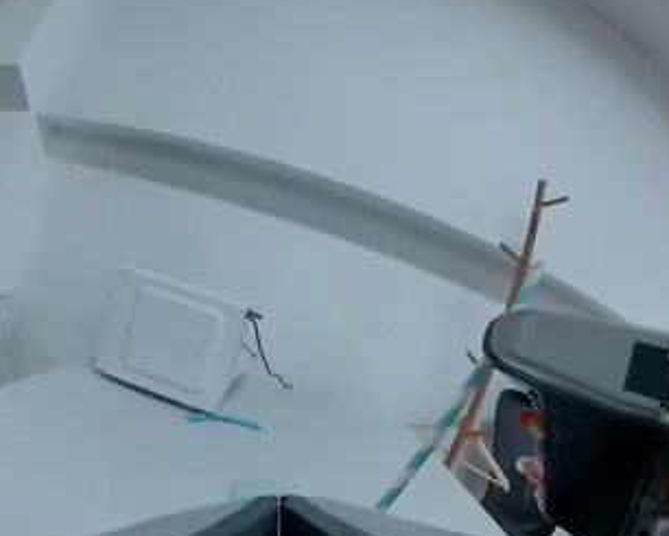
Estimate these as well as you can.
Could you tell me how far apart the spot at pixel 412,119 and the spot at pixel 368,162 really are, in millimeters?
About 254 millimeters, straight-line.
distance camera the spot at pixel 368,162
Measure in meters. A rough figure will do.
It's about 1.18 meters away.
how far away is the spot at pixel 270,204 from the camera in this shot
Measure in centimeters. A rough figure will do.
Estimated at 126 centimeters.
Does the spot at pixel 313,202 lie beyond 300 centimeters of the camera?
no
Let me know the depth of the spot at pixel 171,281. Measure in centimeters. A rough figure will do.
It's 62 centimeters away.
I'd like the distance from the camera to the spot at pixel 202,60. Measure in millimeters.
Approximately 1139 millimeters.
